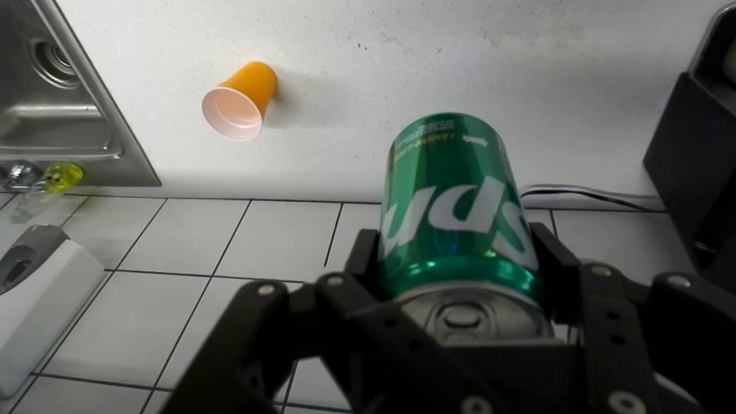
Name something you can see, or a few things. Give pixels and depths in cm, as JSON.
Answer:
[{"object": "can", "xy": [453, 189], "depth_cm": 14.3}]

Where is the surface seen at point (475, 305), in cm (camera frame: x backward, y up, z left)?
(-12.0, -2.8, -3.0)

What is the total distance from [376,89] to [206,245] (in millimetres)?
451

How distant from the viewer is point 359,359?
106mm

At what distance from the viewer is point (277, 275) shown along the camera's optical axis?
2.474 feet

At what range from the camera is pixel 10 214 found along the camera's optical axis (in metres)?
0.933

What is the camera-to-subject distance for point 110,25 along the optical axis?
66.7 cm

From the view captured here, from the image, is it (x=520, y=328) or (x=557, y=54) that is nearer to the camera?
(x=520, y=328)

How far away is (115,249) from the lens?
842 millimetres

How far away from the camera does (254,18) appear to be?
0.621 meters

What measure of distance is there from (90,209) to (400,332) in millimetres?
1064

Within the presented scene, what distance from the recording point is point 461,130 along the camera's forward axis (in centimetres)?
17.0

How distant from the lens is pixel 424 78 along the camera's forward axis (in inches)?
25.37

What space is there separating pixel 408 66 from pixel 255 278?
446 mm

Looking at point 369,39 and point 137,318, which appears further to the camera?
point 137,318

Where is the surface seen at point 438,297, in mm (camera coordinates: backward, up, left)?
(-120, -26, -19)

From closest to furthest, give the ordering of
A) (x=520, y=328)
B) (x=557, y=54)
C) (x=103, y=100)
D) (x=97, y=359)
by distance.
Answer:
(x=520, y=328), (x=557, y=54), (x=97, y=359), (x=103, y=100)

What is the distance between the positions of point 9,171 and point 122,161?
11.16 inches
